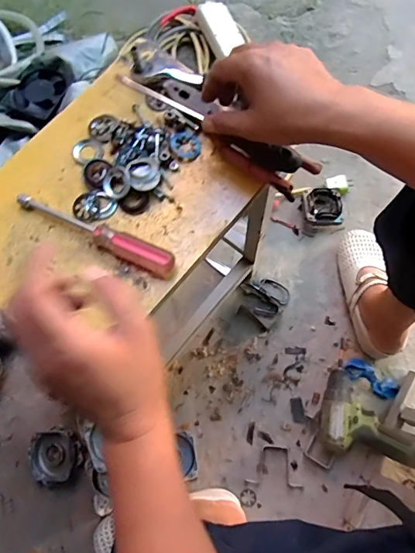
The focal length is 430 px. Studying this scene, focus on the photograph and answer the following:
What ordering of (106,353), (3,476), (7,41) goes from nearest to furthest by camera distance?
(106,353), (3,476), (7,41)

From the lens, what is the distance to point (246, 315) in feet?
2.770

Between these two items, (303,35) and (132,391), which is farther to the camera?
(303,35)

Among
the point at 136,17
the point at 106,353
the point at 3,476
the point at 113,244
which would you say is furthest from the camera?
the point at 136,17

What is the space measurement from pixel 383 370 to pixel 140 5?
1071 millimetres

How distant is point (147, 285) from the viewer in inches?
16.76

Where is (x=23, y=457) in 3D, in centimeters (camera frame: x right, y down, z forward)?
(-34.2, 33.7, 80.1)

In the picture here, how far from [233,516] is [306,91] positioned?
63.2 cm

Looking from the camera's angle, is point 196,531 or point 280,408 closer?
point 196,531

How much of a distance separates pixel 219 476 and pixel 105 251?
0.536m

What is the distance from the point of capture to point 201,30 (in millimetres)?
1001

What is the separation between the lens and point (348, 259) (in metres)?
0.852

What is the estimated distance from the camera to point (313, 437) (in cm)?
77.1

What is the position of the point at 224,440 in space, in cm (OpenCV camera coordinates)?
(3.3, 30.6, 80.4)

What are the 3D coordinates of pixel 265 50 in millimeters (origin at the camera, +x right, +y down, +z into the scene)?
(49, -189, 359)

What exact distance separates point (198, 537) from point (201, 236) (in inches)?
10.31

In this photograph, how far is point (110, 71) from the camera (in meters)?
0.496

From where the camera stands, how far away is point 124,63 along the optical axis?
49.9 cm

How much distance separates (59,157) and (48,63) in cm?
55.4

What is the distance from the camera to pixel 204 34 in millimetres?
999

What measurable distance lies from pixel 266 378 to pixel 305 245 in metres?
0.290

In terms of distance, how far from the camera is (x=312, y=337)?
83.9 cm

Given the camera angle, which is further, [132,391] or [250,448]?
[250,448]
